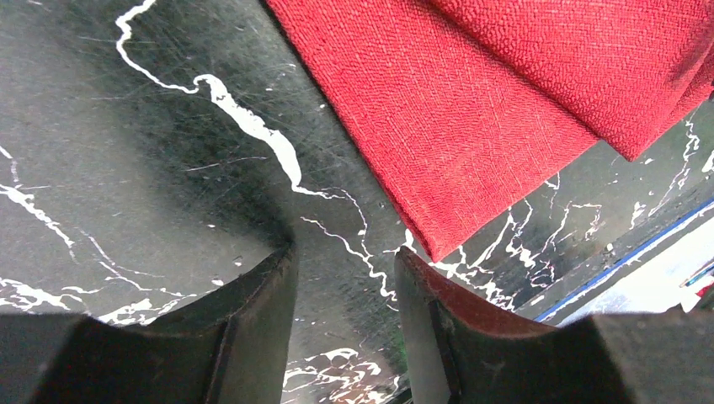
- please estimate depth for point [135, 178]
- 10.3 cm, roughly.
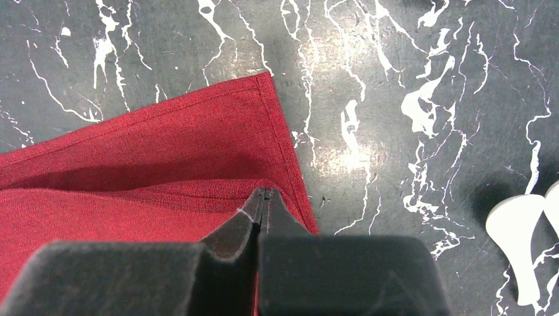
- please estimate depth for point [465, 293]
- 26.7 cm, roughly.
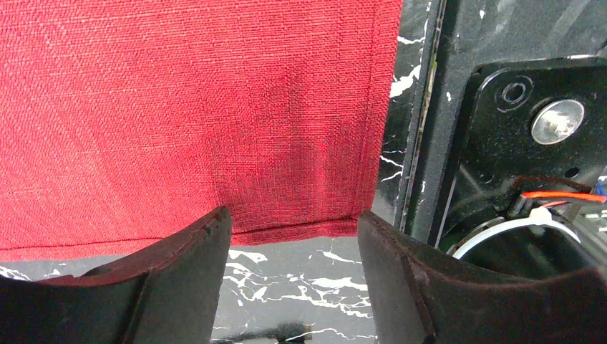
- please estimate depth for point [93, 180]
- 14.4 cm, roughly.
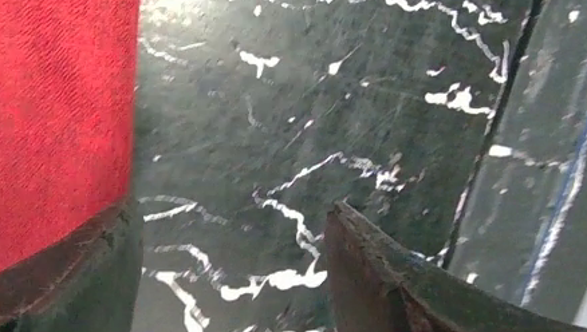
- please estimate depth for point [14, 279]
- 8.9 cm, roughly.
